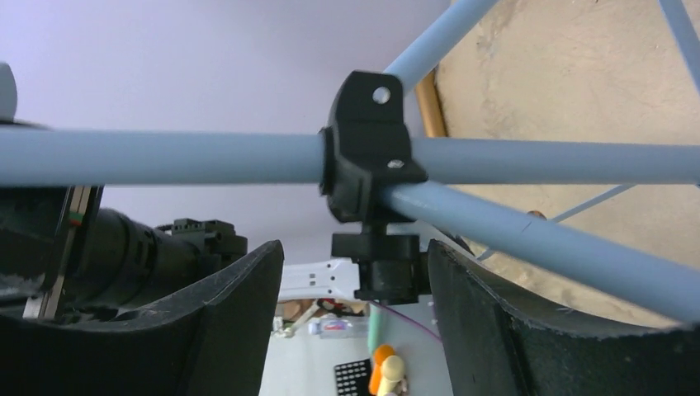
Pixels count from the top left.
The z-distance from the camera to the spot at pixel 393,205 is 11 centimetres.
The distance separating the spot at pixel 643,37 and the spot at pixel 220,237 is roughly 36 centimetres.
Weighing the spot at pixel 448,94 against the spot at pixel 220,237 for camera distance, the nearer is the spot at pixel 220,237.
